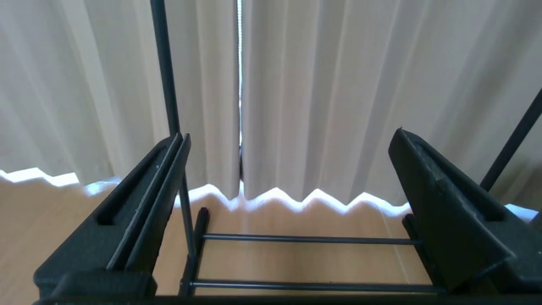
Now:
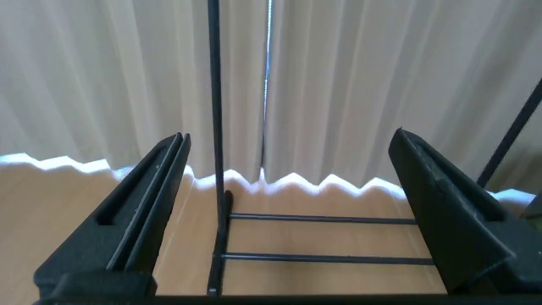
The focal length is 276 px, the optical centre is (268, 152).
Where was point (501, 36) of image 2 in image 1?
[498, 41]
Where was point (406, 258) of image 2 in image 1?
[394, 285]
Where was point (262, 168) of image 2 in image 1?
[241, 182]
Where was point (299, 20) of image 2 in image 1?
[273, 24]
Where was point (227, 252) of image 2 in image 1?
[197, 279]
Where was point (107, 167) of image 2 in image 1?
[77, 182]
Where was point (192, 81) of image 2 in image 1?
[159, 91]
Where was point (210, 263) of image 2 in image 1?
[178, 291]
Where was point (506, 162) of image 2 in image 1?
[504, 176]
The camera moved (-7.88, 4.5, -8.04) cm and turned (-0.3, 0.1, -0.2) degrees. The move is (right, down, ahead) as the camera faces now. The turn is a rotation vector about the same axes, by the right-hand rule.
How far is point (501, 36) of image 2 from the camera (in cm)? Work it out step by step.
Match in image 1: (498, 41)
Lens distortion: small
With the camera's turn undone = (498, 41) rotated by (0.3, -0.1, 0.2) degrees = (498, 40)
Parallax in y = 40 − 36 = 4 px, too small to triangulate
Estimated depth ≈ 79.0 cm
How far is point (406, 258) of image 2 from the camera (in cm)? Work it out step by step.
Match in image 1: (394, 285)
Lens distortion: small
With the camera's turn undone = (394, 285) rotated by (0.3, -0.1, 0.2) degrees = (393, 284)
Parallax in y = 284 − 258 = 26 px
Pixels from centre = 284 − 152 = 132 px
Depth = (focal length × move down − pixels from centre × move ahead) / parallax = (276 × 4.5 − 132 × (-8.04)) / 26 = (1242 − (-1061.28)) / 26 = 2303.28 / 26 = 88.6 cm
